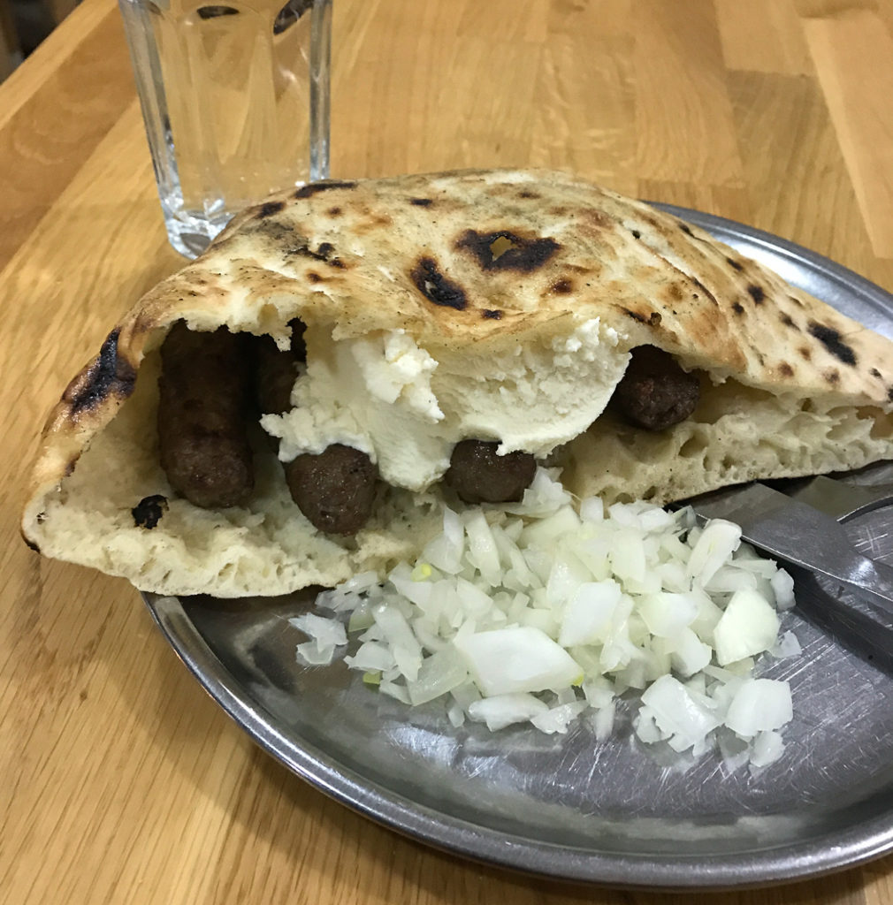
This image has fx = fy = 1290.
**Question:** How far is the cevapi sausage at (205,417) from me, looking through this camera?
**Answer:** 12.5 in from the camera.

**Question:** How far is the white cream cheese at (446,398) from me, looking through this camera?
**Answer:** 12.7 in from the camera.

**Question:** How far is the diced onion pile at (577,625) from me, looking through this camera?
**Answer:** 12.2 in from the camera.

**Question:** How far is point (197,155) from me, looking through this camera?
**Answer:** 17.5 in from the camera.

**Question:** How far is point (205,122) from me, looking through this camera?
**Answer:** 17.3 in from the camera.

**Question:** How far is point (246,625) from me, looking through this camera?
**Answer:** 12.3 in from the camera.

